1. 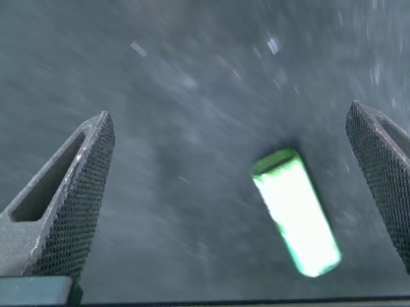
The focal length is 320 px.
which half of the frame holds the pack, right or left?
right
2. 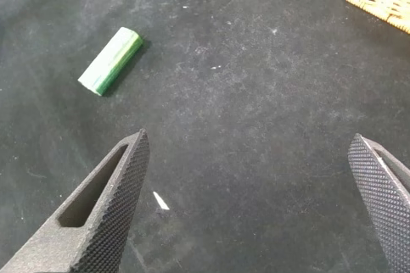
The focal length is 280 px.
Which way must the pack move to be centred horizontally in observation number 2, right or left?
right
